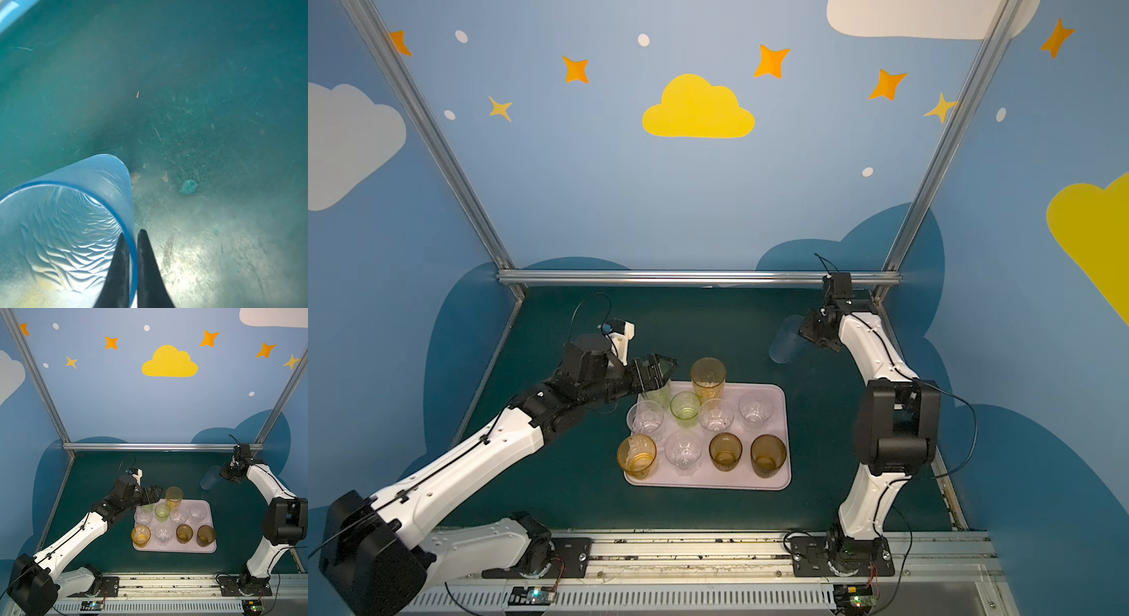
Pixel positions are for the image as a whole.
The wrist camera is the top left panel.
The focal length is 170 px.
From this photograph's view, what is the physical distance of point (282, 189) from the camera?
20.6cm

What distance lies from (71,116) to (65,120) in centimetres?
1.1

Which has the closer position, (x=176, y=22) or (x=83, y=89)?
(x=176, y=22)

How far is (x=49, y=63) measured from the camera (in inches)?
9.07

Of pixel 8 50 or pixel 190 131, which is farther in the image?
pixel 8 50

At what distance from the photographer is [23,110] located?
242mm

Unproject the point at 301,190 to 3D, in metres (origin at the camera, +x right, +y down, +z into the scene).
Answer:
(0.148, 0.034, 0.204)

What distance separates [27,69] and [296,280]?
42.1 centimetres

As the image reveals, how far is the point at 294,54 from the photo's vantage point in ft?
0.638

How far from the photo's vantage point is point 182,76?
0.687ft

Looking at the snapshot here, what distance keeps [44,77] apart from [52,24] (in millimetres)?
72

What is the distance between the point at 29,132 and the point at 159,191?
215mm

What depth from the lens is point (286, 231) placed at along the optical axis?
8.23 inches

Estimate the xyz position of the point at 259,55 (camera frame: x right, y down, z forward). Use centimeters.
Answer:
(10.9, -9.7, 19.8)

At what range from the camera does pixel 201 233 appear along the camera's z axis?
0.723 ft

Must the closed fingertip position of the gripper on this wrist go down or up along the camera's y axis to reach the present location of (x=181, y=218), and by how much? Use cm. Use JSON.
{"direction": "down", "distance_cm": 2.6}

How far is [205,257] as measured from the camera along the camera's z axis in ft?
0.728

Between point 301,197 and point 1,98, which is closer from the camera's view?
point 301,197

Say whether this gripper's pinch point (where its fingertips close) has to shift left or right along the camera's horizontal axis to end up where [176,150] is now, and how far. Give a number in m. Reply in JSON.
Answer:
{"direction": "right", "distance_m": 0.040}

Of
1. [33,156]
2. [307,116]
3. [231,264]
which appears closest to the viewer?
[307,116]

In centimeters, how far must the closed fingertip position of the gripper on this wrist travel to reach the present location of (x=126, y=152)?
14.0

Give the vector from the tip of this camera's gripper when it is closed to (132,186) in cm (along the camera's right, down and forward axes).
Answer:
(-1.4, -0.7, 13.1)

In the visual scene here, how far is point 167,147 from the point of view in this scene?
0.218 meters

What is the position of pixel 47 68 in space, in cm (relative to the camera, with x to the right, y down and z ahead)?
(-15.8, -11.9, 23.1)

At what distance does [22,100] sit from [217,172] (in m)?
0.296

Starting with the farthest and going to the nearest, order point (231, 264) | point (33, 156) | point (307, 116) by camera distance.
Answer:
point (33, 156) > point (231, 264) > point (307, 116)

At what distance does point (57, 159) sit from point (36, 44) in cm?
16.5
